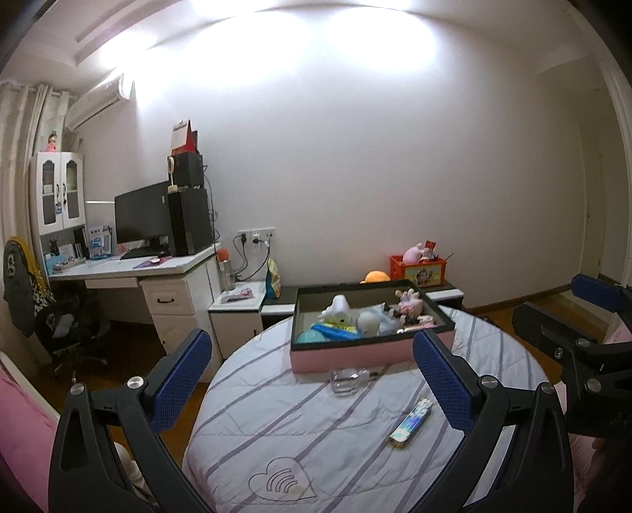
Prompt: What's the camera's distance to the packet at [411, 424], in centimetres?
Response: 21.8 cm

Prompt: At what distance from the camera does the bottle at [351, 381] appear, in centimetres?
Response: 31.2 cm

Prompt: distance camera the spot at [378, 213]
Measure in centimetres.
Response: 146.2 cm

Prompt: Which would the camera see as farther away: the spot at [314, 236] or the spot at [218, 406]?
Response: The spot at [314, 236]

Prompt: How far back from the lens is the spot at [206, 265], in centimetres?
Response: 126.8 cm

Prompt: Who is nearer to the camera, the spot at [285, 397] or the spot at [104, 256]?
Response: The spot at [285, 397]

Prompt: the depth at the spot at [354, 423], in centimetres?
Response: 24.7 cm

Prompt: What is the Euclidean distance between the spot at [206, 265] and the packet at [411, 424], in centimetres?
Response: 126.8 cm

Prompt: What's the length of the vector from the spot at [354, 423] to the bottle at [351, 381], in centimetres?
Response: 7.1 cm

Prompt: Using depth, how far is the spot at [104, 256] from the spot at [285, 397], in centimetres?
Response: 204.2 cm

